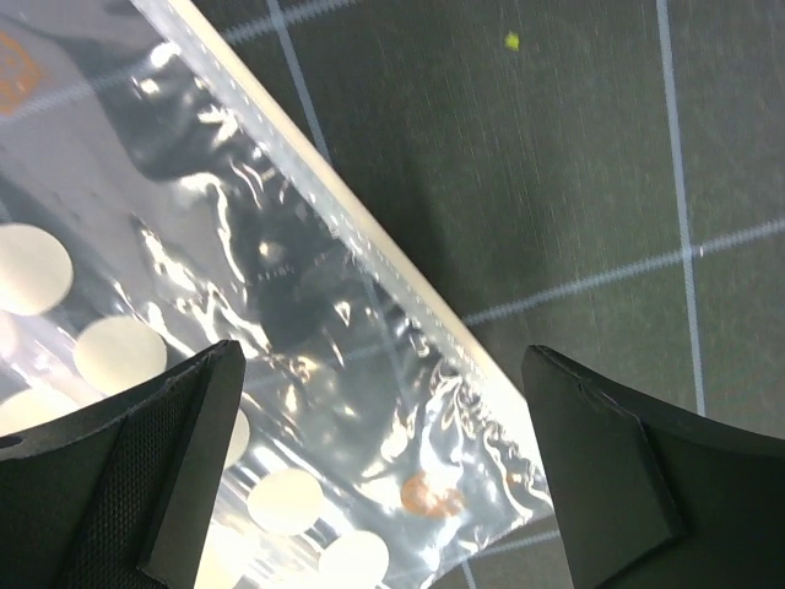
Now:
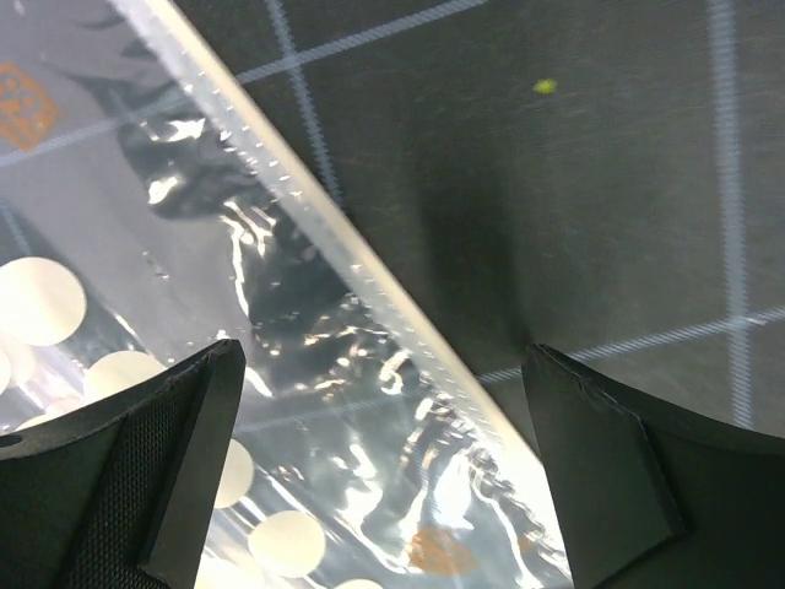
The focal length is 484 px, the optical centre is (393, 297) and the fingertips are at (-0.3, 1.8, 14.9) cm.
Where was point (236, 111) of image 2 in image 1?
[225, 69]
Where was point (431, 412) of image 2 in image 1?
[420, 357]
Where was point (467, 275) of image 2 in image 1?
[450, 222]
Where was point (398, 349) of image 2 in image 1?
[388, 297]
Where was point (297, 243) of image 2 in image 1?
[287, 198]
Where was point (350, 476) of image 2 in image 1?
[345, 428]
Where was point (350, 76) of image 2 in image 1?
[334, 34]
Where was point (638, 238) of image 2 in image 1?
[599, 179]
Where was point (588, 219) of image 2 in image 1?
[555, 163]
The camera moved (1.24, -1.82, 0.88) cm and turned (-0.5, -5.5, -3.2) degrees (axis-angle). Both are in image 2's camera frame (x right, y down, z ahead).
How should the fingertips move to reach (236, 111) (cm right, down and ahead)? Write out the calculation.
In image 1: (225, 69)
Lens distortion: small
Without the rotation = (225, 69) rotated by (0.5, 5.5, 3.2) degrees = (288, 62)
Disparity in x = 288 - 236 = 52 px
Pixels from centre = 288 - 393 = -105 px
Depth = (focal length * move right - pixels from centre * move ahead) / disparity = (484 * 1.24 - (-105) * 0.88) / 52 = (600.16 - (-92.4)) / 52 = 692.56 / 52 = 13.3 cm
Right of the camera = (x - centre x) * depth / focal length = (236 - 393) * 13.3 / 484 = -4.3 cm
Down from the camera = (y - centre y) * depth / focal length = (111 - 297) * 13.3 / 484 = -5.1 cm
From the fingertips = (right, down, depth) - fingertips = (-4.3, -5.1, 13.3) - (-0.3, 1.8, 14.9) = (-4.0, -6.9, -1.6) cm
Between the fingers? no
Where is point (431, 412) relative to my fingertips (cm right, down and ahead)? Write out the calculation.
In image 1: (420, 357)
Lens distortion: small
Without the rotation = (420, 357) rotated by (0.5, 5.5, 3.2) degrees = (464, 356)
Disparity in y = 356 - 412 = -56 px
Pixels from centre = 356 - 297 = 59 px
Depth = (focal length * move down - pixels from centre * move ahead) / disparity = (484 * (-1.82) - 59 * 0.88) / (-56) = (-880.88 - 51.92) / (-56) = -932.8 / (-56) = 16.7 cm
Right of the camera = (x - centre x) * depth / focal length = (431 - 393) * 16.7 / 484 = 1.3 cm
Down from the camera = (y - centre y) * depth / focal length = (412 - 297) * 16.7 / 484 = 4.0 cm
From the fingertips = (right, down, depth) - fingertips = (1.3, 4.0, 16.7) - (-0.3, 1.8, 14.9) = (1.6, 2.2, 1.8) cm
Between the fingers? no
